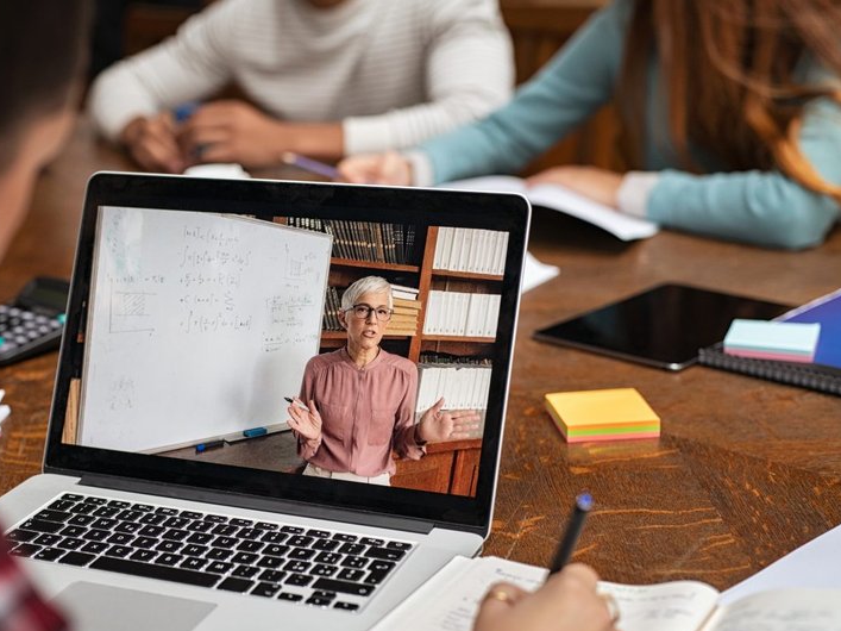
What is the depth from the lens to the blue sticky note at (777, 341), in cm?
107.6
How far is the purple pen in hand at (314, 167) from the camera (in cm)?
177.7
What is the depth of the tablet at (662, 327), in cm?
117.7
